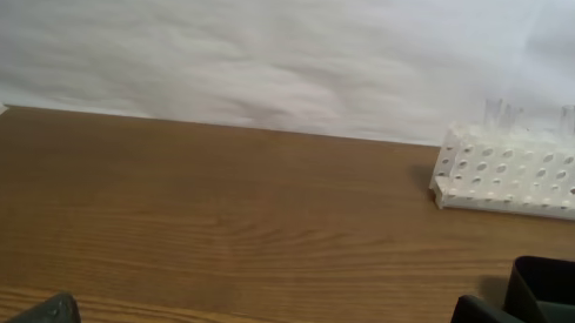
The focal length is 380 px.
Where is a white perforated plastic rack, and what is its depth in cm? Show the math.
Location: (512, 172)
Edge pixels: (522, 213), (530, 133)
Apparent size = sqrt((530 - 522)**2 + (213 - 133)**2) = 80 px
True size ~ 9.4 cm
Distance from the camera = focal length * true size / apparent size = 380 * 9.4 / 80 = 44.6 cm
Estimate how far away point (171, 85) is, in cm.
62.6
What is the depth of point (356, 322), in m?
0.310
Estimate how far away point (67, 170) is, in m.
0.492
